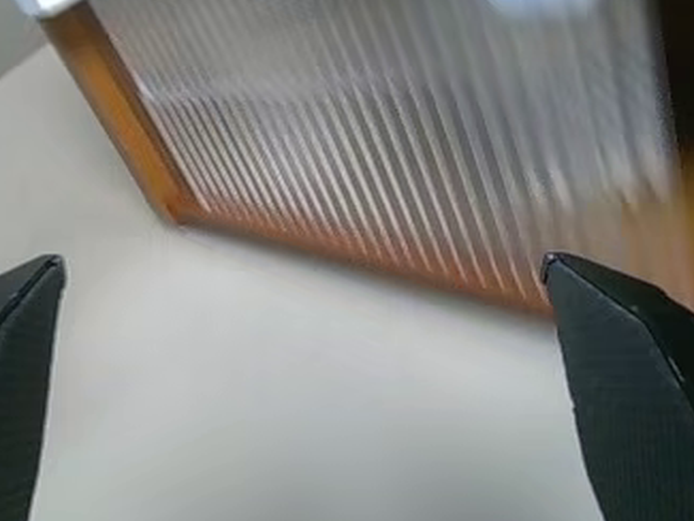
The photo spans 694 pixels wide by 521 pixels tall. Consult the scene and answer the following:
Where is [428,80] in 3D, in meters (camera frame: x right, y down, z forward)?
(0.021, -0.049, 0.230)

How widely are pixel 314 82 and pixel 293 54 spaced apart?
0.011m

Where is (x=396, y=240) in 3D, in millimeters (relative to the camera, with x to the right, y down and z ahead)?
(16, -7, 296)

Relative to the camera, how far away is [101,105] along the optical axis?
12.94 inches

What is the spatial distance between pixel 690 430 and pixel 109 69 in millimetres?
289

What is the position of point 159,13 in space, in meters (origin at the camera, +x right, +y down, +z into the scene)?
(-0.066, -0.087, 0.287)

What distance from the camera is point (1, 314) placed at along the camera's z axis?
85mm

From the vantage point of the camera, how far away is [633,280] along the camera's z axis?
4.04 inches

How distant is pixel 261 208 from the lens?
343 mm

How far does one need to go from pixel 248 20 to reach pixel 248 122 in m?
0.048

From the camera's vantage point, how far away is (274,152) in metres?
0.306

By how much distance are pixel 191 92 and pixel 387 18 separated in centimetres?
11.0

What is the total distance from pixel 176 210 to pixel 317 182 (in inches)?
4.07

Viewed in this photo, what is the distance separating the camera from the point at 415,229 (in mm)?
285

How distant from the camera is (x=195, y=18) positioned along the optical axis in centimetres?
27.7

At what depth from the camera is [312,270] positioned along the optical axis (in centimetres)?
34.8

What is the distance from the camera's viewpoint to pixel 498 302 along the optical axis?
28.7 centimetres

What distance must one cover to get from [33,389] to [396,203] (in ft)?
0.652
